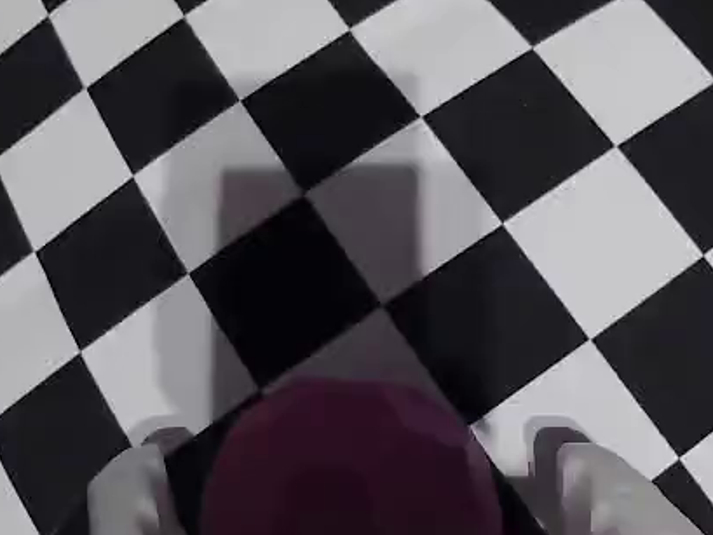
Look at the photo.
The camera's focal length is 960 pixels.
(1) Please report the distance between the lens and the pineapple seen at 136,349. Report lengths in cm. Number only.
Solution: no pineapple in view
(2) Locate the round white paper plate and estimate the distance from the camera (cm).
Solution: not in the image
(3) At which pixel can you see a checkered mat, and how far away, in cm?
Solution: 672,264, 12.8 cm
